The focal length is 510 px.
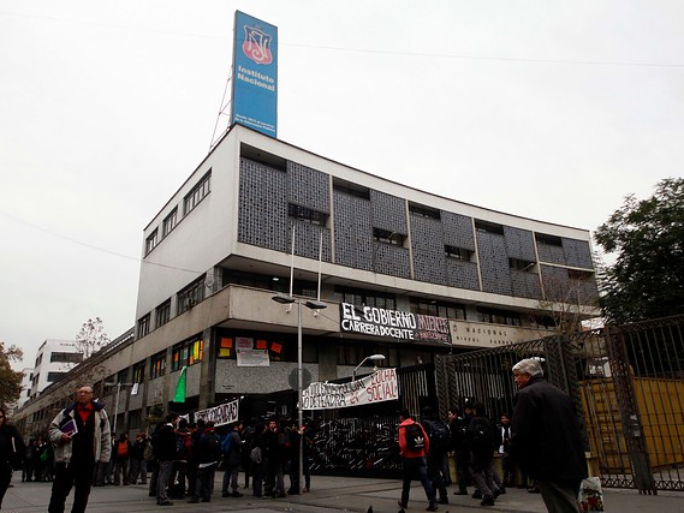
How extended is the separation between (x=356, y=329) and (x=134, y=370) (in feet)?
72.3

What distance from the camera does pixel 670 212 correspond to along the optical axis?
24120 millimetres

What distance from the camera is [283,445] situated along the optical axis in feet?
40.4

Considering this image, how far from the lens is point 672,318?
8923mm

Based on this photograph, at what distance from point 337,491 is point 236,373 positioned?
57.3ft

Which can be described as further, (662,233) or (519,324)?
(519,324)

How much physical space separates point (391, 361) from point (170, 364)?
14.9 metres

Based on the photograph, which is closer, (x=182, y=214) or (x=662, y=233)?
(x=662, y=233)

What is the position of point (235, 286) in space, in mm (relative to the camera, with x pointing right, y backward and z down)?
(-5808, -27982, 1635)

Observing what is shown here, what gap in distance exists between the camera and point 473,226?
41.9 meters

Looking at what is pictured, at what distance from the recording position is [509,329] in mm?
39505

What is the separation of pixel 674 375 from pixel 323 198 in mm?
23154

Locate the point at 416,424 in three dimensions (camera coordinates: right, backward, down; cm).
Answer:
(137, -935, 309)

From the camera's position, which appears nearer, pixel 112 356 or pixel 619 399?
pixel 619 399

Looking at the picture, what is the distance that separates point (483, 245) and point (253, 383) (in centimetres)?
2255

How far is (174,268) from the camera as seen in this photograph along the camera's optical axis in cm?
3731

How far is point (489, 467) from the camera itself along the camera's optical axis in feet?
31.7

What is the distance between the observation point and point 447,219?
40704 mm

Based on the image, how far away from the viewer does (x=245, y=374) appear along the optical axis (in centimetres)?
2930

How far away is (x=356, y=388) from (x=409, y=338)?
17742 mm

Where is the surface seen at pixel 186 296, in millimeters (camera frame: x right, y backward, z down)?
(-10538, -35109, 2701)

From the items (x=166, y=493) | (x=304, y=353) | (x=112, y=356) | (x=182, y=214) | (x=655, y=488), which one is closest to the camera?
(x=655, y=488)

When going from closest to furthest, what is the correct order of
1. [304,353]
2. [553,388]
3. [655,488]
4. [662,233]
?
[553,388]
[655,488]
[662,233]
[304,353]
